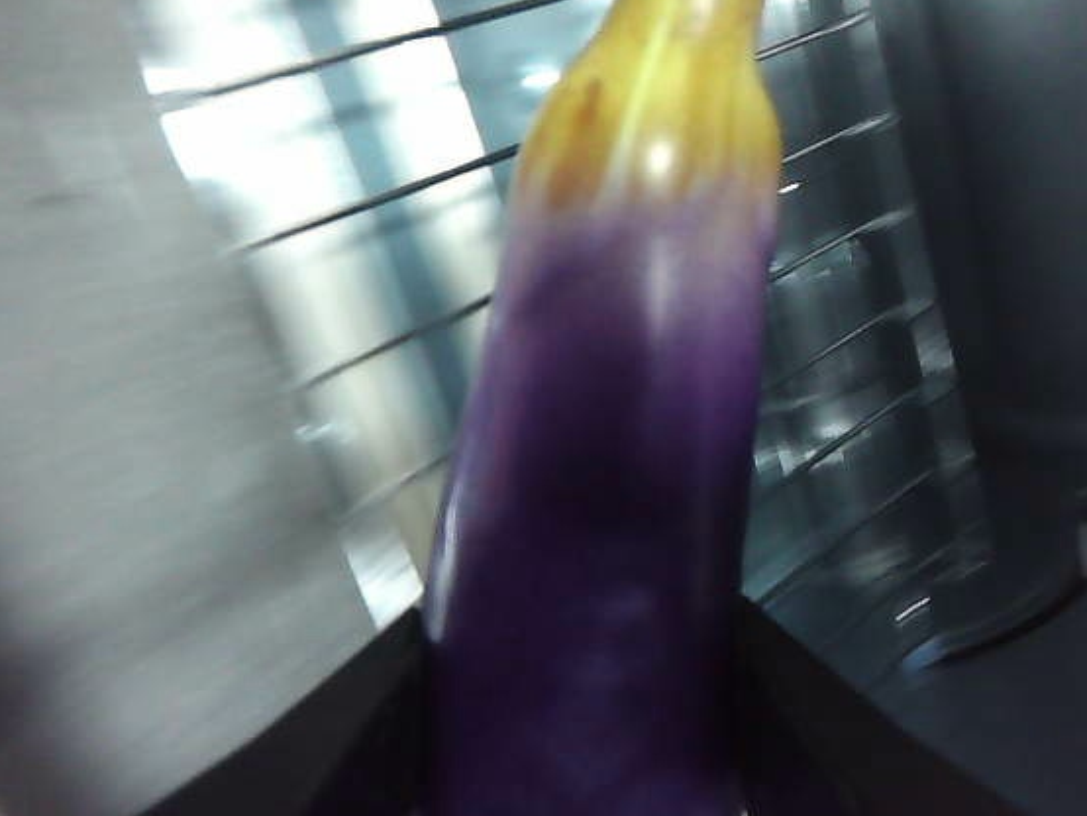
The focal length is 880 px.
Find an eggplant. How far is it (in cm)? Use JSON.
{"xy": [585, 581], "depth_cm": 9.3}
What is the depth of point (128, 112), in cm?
19.3
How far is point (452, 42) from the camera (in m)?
0.23
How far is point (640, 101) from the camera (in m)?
0.10
